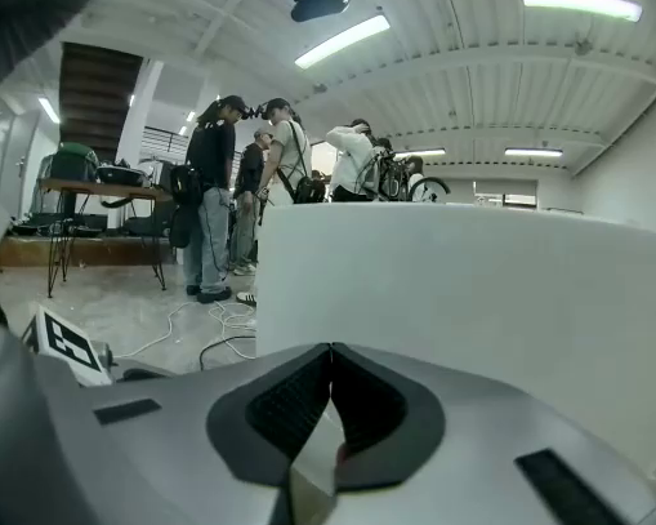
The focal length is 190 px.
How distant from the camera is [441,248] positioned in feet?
0.527

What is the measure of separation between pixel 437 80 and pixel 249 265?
358.7 cm

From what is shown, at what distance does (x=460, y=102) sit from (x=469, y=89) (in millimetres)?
334

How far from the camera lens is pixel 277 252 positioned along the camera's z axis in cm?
30.7

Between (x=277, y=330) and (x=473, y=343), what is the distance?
280mm

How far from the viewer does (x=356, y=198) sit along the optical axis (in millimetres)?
1467

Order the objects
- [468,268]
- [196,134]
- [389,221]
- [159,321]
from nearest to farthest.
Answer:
[468,268] → [389,221] → [159,321] → [196,134]

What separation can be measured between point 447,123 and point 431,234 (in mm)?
4229

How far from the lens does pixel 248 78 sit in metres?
2.254

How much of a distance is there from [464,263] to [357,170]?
147.9cm

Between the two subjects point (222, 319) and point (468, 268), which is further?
point (222, 319)

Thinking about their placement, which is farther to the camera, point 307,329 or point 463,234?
point 307,329

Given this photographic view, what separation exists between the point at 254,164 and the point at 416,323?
7.523 ft

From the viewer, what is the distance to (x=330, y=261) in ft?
0.783

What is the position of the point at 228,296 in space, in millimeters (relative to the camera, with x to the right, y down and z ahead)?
(-747, 259, 1374)

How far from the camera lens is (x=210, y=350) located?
764mm

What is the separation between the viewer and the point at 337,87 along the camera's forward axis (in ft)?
7.944

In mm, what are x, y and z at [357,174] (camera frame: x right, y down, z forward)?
(235, -691, 1437)

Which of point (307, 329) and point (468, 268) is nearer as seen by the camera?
point (468, 268)

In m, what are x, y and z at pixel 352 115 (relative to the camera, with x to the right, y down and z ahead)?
(0.468, -2.800, 3.129)

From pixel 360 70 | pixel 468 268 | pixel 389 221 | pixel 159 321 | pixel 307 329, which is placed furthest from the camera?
pixel 360 70

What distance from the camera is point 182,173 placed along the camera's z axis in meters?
1.039

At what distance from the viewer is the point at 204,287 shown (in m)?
1.254
